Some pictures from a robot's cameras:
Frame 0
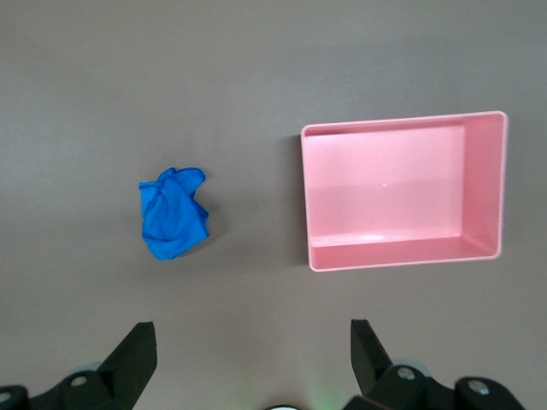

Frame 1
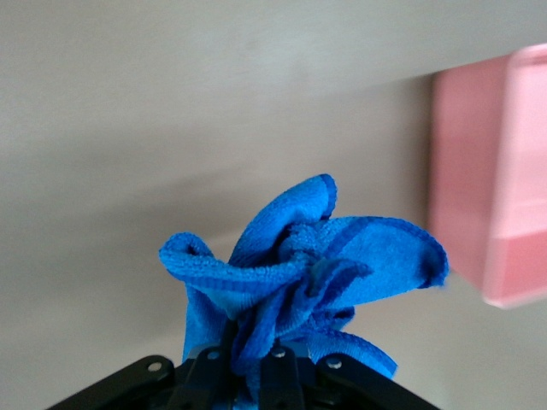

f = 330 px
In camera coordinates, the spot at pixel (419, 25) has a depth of 326 mm.
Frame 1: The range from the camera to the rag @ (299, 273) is 117 mm.
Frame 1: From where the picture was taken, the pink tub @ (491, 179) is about 301 mm away.
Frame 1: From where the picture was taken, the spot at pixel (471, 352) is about 497 mm away.
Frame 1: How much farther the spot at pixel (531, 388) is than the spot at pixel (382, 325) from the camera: 123 mm.
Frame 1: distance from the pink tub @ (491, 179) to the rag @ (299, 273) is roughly 269 mm
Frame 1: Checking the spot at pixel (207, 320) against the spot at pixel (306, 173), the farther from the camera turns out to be the spot at pixel (306, 173).
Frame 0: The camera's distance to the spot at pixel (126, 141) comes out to 609 mm.
